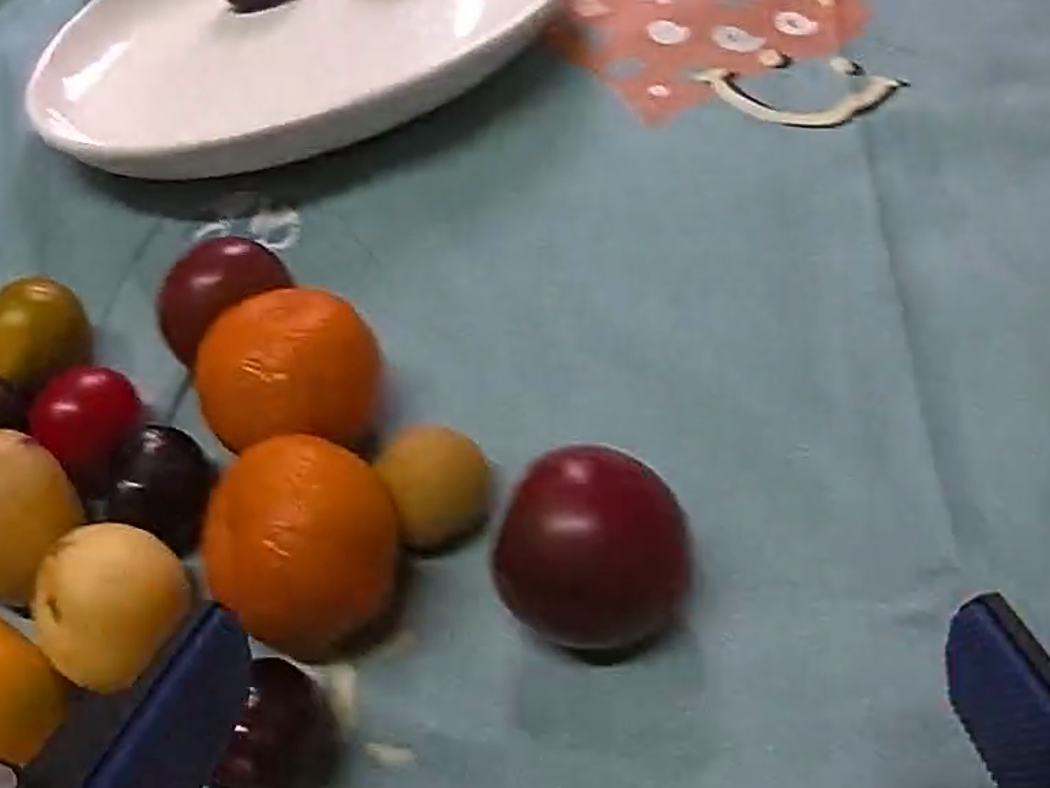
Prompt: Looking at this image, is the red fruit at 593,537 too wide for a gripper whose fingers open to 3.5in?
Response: No.

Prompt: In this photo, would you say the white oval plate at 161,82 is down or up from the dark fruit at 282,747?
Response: Up.

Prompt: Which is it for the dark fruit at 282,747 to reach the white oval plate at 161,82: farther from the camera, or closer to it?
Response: Farther.

